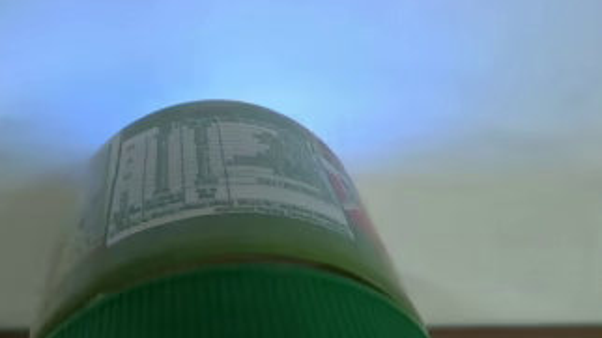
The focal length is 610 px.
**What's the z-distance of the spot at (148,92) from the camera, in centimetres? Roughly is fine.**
21 cm.

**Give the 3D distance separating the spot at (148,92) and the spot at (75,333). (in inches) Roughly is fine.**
6 in.

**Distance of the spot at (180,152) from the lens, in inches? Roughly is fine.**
4 in.

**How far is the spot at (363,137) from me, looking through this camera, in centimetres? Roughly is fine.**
23 cm.

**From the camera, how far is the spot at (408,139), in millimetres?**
231 mm.

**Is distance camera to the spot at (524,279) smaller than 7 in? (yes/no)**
No.

